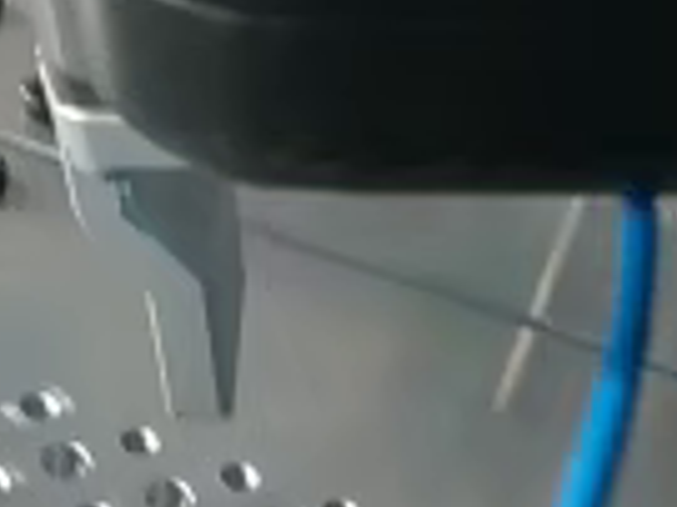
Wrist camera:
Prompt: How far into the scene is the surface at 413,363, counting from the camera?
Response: From the viewpoint of this photo, the surface at 413,363 is 12.3 in away.

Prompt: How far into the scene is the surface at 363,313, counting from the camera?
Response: From the viewpoint of this photo, the surface at 363,313 is 12.6 in away.

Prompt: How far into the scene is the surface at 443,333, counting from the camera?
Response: From the viewpoint of this photo, the surface at 443,333 is 12.6 in away.

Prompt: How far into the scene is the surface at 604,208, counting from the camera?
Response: From the viewpoint of this photo, the surface at 604,208 is 14.4 in away.

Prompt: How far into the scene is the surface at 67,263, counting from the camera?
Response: From the viewpoint of this photo, the surface at 67,263 is 12.4 in away.

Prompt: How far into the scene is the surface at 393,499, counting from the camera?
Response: From the viewpoint of this photo, the surface at 393,499 is 11.1 in away.

